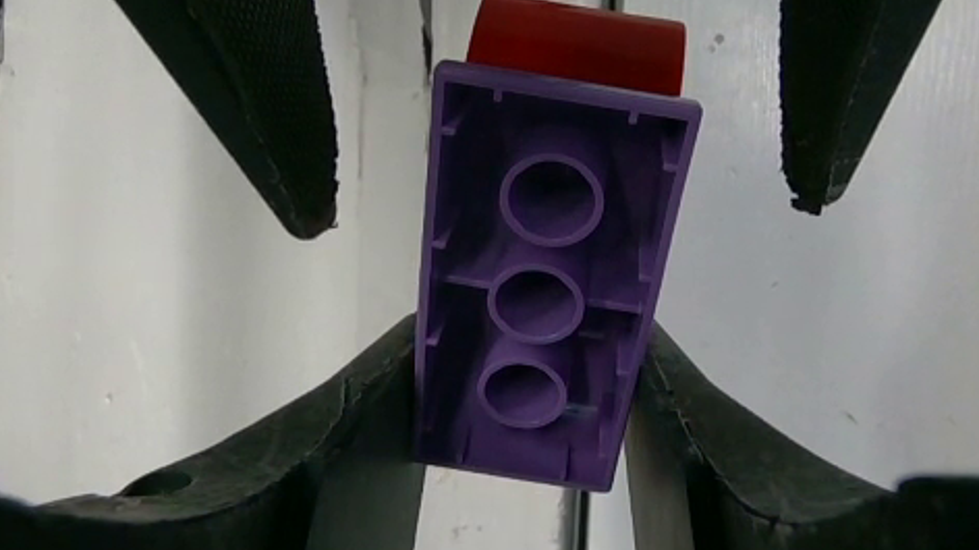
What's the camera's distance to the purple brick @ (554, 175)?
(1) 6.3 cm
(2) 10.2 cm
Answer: (2) 10.2 cm
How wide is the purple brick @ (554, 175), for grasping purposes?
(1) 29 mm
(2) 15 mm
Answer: (1) 29 mm
